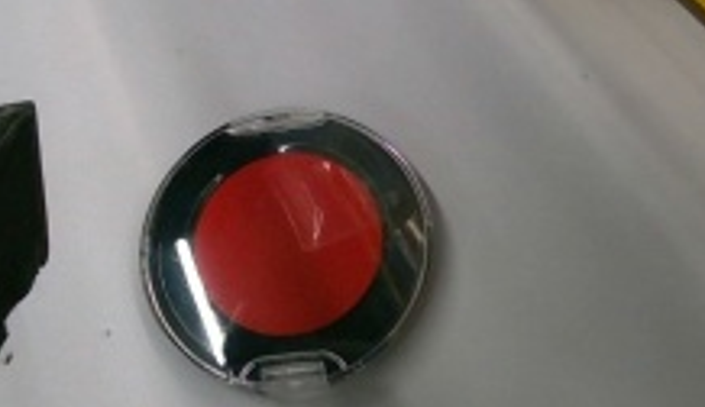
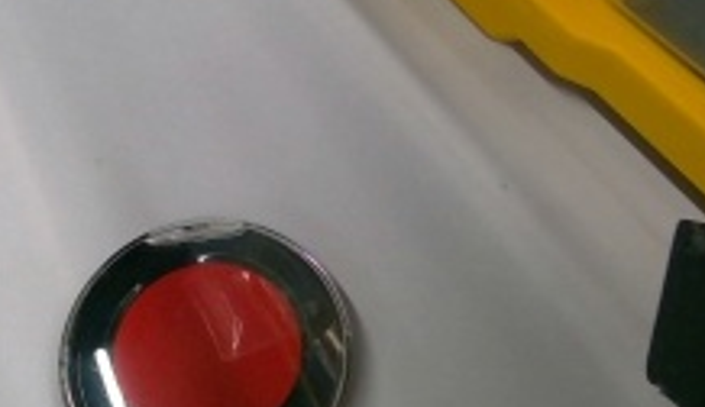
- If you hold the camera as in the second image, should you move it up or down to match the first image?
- down
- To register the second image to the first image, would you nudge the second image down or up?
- up
